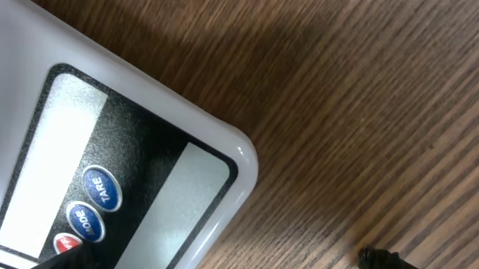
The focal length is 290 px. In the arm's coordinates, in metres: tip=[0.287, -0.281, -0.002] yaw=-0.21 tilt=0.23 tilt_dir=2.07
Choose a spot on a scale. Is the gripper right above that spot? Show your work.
Scale: at (4, 72)
Spot straight below the gripper: (236, 244)
Gap right in the picture ~ -0.058 m
Gap up in the picture ~ 0.060 m
Picture right, in the arm's axes = (cos(yaw), sin(yaw)) = (cos(-0.21), sin(-0.21)) = (0.978, -0.208)
Picture up, in the arm's axes = (-sin(yaw), cos(yaw)) = (0.208, 0.978)
Move = gap right * picture right + gap up * picture up = -0.058 * (0.978, -0.208) + 0.060 * (0.208, 0.978) = (-0.044, 0.071) m
Target = tip + move = (0.287, -0.281) + (-0.044, 0.071) = (0.243, -0.210) m
Distance to move = sqrt((-0.044)**2 + 0.071**2) = 0.084 m
Lined up (within 0.02 m)? 0.084 >= 0.02, so no
